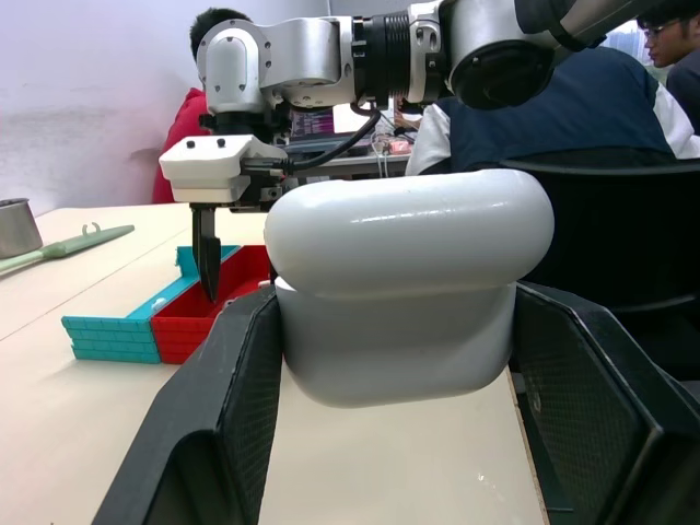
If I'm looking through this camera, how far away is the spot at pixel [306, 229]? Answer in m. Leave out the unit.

0.074

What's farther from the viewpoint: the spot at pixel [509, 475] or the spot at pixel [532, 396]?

spot at pixel [509, 475]

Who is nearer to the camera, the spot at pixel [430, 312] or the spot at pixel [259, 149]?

spot at pixel [430, 312]

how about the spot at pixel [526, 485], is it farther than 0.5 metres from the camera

no

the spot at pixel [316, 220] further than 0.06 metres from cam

yes

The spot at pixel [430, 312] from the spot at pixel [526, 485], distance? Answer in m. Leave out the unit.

0.165

